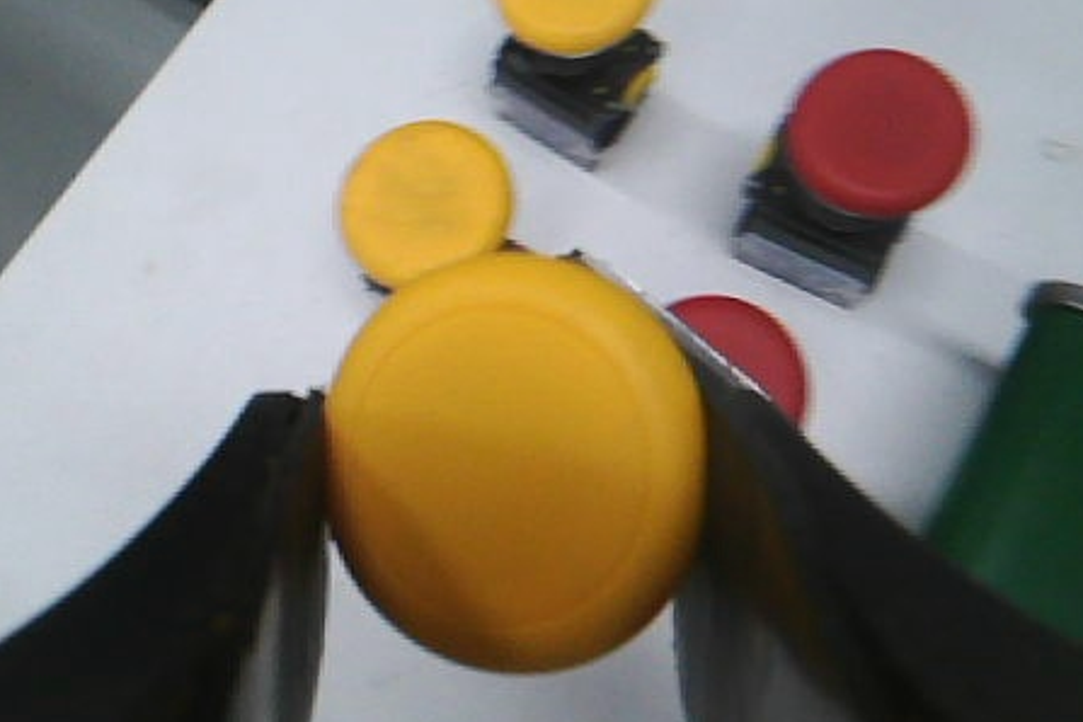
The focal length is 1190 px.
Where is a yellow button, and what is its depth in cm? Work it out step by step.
Location: (517, 459)
Edges: (507, 253), (527, 674)
Apparent span = sqrt((527 - 507)^2 + (674 - 253)^2) = 421 px
True span ≈ 3.9 cm
Distance = focal length * true span / apparent span = 1190 * 3.9 / 421 = 11.0 cm
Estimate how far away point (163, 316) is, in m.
0.33
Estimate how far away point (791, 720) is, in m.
0.09
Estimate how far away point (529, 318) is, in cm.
11.4
